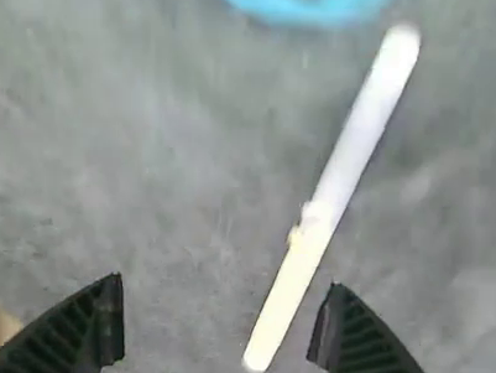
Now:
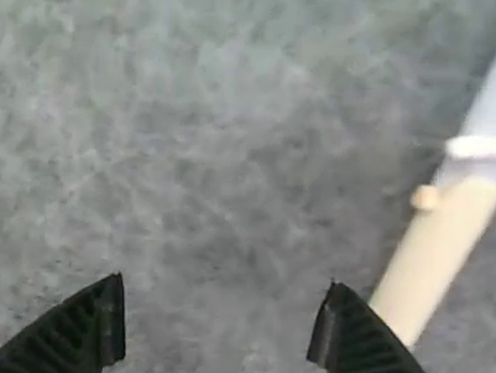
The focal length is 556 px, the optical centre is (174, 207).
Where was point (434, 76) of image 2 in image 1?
[293, 176]
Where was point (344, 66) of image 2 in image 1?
[248, 169]
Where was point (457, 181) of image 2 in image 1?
[306, 228]
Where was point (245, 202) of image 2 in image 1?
[195, 240]
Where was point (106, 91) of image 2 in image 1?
[121, 177]
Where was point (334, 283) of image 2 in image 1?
[245, 288]
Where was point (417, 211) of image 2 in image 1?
[288, 246]
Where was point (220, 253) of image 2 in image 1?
[180, 270]
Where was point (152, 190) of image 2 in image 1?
[143, 232]
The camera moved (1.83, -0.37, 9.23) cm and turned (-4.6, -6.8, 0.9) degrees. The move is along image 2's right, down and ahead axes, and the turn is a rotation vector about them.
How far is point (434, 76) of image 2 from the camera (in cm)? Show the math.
Same point in image 1: (293, 176)
Lens distortion: small
With the camera's turn undone = (293, 176) rotated by (4.6, 6.8, -0.9) degrees = (365, 127)
Parallax in x = 365 - 434 = -69 px
Pixels from centre = 365 - 174 = 191 px
Depth = (focal length * move right - pixels from centre * move ahead) / parallax = (556 * 1.83 - 191 * 9.23) / (-69) = (1017.48 - 1762.93) / (-69) = -745.45 / (-69) = 10.8 cm
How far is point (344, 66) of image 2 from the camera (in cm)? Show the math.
Same point in image 1: (248, 169)
Lens distortion: small
With the camera's turn undone = (248, 169) rotated by (4.6, 6.8, -0.9) degrees = (317, 121)
Parallax in y = 121 - 66 = 55 px
Pixels from centre = 121 - 207 = -86 px
Depth = (focal length * move down - pixels from centre * move ahead) / parallax = (556 * (-0.37) - (-86) * 9.23) / 55 = (-205.72 - (-793.78)) / 55 = 588.06 / 55 = 10.7 cm
